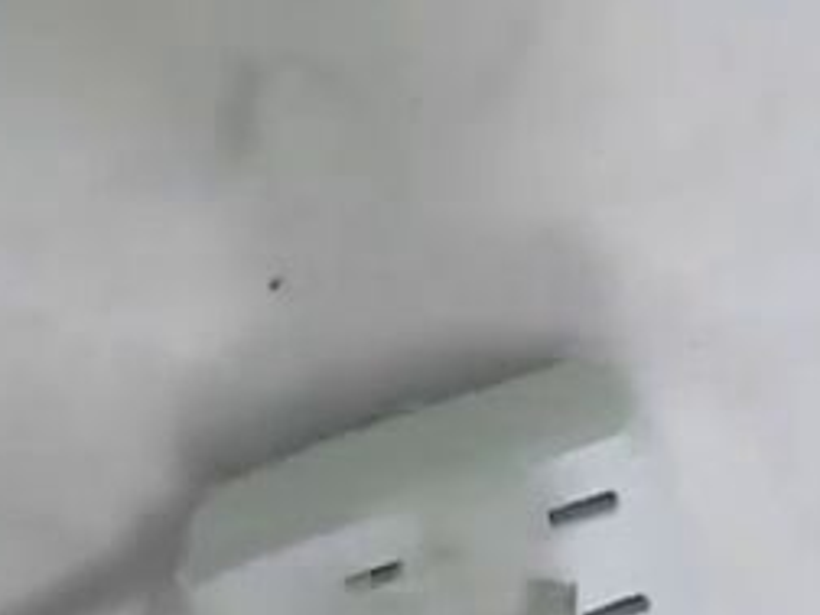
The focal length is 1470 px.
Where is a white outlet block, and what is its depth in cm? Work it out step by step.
Location: (353, 574)
Opposite edges: (181, 572), (670, 528)
Apparent span = sqrt((670 - 181)**2 + (572 - 528)**2) = 491 px
Physical span ~ 6.2 cm
Depth = focal length * physical span / apparent span = 1470 * 6.2 / 491 = 18.6 cm
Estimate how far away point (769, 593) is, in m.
0.226
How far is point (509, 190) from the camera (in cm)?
19.4
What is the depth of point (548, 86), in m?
0.190
